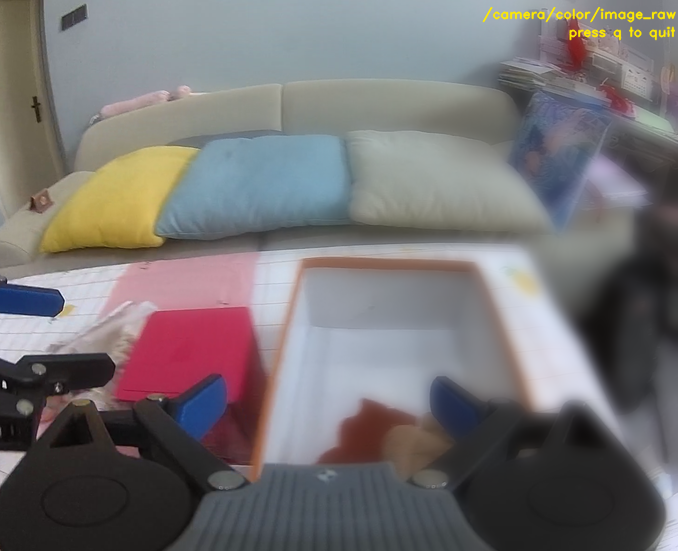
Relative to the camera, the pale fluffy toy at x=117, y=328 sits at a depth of 36.3 centimetres.
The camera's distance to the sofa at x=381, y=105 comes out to 120.4 centimetres.
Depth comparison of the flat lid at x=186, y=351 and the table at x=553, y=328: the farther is the table.
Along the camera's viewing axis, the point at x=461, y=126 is 122.5 centimetres out.
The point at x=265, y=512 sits 4.2 centimetres from the camera.
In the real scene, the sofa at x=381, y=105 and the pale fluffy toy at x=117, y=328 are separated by 118.3 centimetres, point to point.
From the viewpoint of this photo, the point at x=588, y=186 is 71.8 centimetres away.
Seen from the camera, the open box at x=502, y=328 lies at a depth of 31.0 centimetres.
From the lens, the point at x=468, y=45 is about 121.2 centimetres away.
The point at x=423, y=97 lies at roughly 120.0 centimetres from the camera.
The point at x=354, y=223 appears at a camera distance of 71.0 centimetres.
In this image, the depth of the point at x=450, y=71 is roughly 128.3 centimetres.
